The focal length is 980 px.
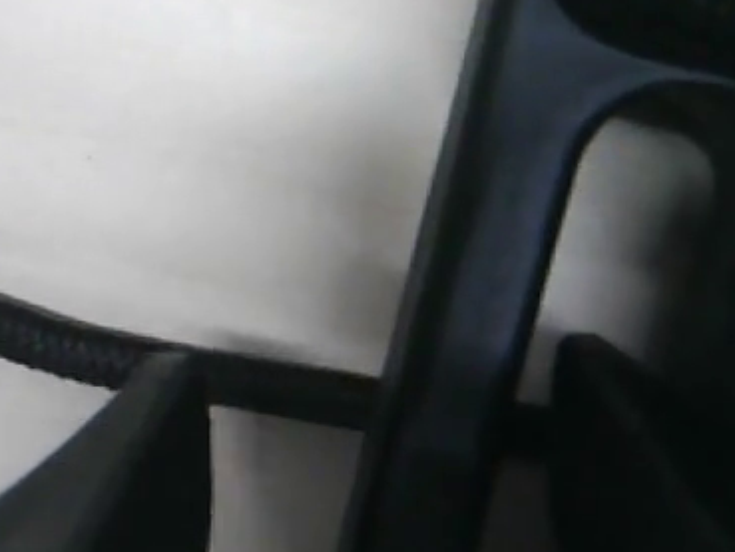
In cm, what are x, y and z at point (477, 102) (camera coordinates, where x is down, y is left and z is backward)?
(-1.9, -1.2, -10.5)

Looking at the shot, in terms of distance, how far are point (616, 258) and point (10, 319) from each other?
8.3cm

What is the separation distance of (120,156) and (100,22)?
0.060ft

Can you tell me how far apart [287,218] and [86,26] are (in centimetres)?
3.8

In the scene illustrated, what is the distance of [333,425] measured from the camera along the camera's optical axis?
13.6 cm

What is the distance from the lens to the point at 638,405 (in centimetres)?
9.9

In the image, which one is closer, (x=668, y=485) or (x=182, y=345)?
(x=668, y=485)

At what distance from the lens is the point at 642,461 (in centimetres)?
9.0

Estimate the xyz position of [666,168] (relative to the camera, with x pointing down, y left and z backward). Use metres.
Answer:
(-0.015, -0.041, -0.137)

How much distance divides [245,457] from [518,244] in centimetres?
5.4

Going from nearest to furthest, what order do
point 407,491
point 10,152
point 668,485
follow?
1. point 668,485
2. point 407,491
3. point 10,152

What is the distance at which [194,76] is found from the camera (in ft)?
0.434

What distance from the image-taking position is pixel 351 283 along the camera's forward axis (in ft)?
0.450

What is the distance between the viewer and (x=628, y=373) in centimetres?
10.7

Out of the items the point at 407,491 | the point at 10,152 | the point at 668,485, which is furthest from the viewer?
the point at 10,152

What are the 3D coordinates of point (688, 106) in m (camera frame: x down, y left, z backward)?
(-0.022, -0.041, -0.127)

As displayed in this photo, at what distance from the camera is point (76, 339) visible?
133 mm

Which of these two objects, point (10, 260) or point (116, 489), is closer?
point (116, 489)

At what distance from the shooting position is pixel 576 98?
10.3 cm

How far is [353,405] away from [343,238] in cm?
2.3

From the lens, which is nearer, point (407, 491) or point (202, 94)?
point (407, 491)

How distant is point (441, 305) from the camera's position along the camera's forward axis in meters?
0.108

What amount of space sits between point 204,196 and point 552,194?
0.169 ft
